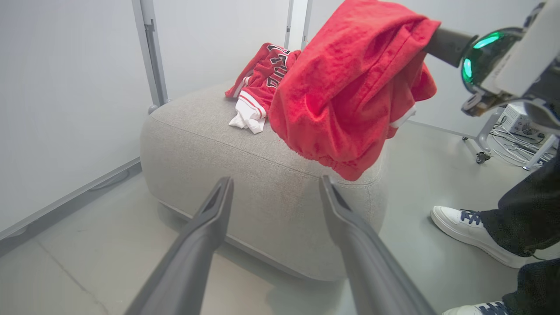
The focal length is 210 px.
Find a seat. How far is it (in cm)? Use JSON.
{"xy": [262, 183], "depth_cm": 34.8}
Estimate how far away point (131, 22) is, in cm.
55.7
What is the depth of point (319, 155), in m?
0.192
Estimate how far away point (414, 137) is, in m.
1.159
